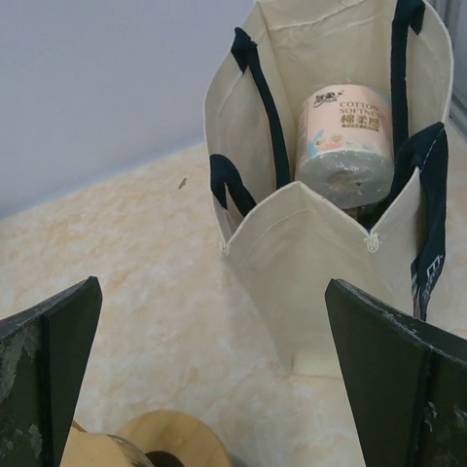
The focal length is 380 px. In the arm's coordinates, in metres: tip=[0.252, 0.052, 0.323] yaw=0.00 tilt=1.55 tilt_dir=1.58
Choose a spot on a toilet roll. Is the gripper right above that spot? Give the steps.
Toilet roll: at (346, 146)
Where the gripper would land: (325, 441)
Offset right in the image ~ 0.083 m
Offset up in the image ~ 0.238 m
Image right, in the arm's axes = (cos(yaw), sin(yaw)) = (cos(0.00), sin(0.00)) = (1.000, 0.000)
Image up, in the arm's axes = (-sin(yaw), cos(yaw)) = (0.000, 1.000)
Move = offset right * image right + offset up * image up = 0.083 * (1.000, 0.000) + 0.238 * (0.000, 1.000) = (0.083, 0.238) m
New position = tip + move = (0.252, 0.052) + (0.083, 0.238) = (0.335, 0.290) m
Length of the move = sqrt(0.083**2 + 0.238**2) = 0.252 m
Lined up (within 0.02 m)? 0.252 >= 0.02, so no
